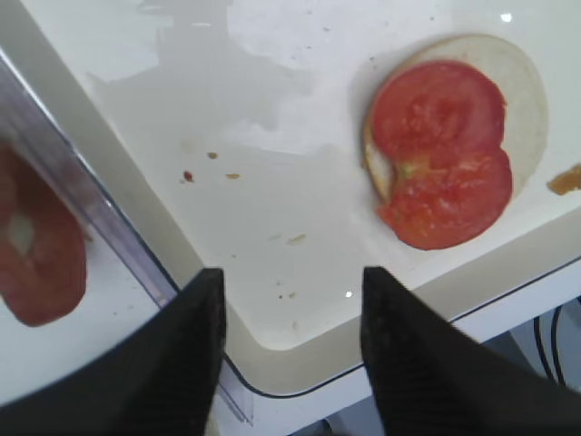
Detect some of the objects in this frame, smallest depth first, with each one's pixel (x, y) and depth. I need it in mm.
- red tomato slice: [43, 285]; 161 mm
- red tomato slice: [451, 107]; 188 mm
- white tray: [226, 132]; 200 mm
- red tomato slice: [428, 208]; 207 mm
- round bread slice: [525, 141]; 215 mm

